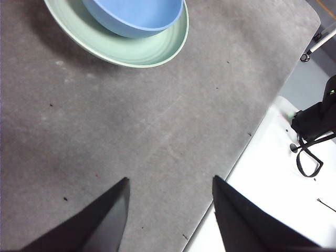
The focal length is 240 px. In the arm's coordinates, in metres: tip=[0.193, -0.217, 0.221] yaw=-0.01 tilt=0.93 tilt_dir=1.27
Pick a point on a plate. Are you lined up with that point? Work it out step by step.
Plate: at (158, 49)
Where the gripper would land, going straight down: (114, 229)
Error right in the image ≈ 0.033 m
Error up in the image ≈ 0.264 m
Image right, in the arm's axes = (cos(yaw), sin(yaw)) = (cos(-0.01), sin(-0.01)) = (1.000, -0.010)
Image up, in the arm's axes = (-sin(yaw), cos(yaw)) = (0.010, 1.000)
Move = error right × image right + error up × image up = 0.033 × (1.000, -0.010) + 0.264 × (0.010, 1.000) = (0.036, 0.264) m
New position = tip + move = (0.193, -0.217) + (0.036, 0.264) = (0.229, 0.047) m
Distance to move = √(0.036² + 0.264²) = 0.266 m
Lined up (within 0.02 m)? 0.266 ≥ 0.02, so no
